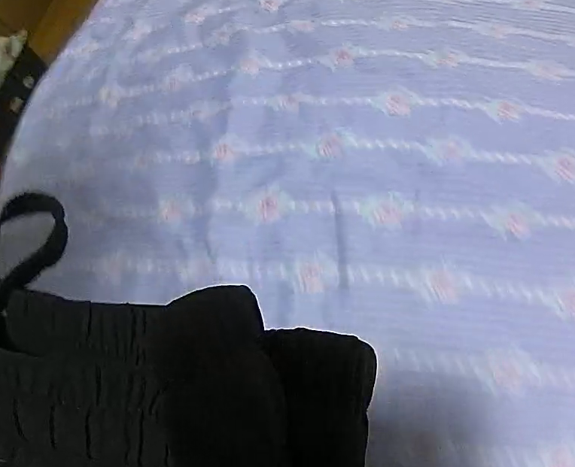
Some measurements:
Input: Check whether the distance from the camera to point column 485, row 374 exceeds 20 cm.
1. No
2. Yes
Output: 2
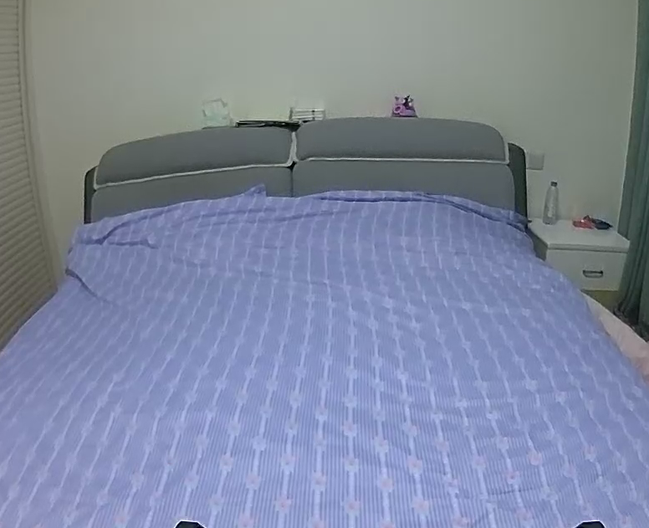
Input: Check whether the distance from the camera to point column 549, row 155 exceeds 340 cm.
1. Yes
2. No
Output: 2
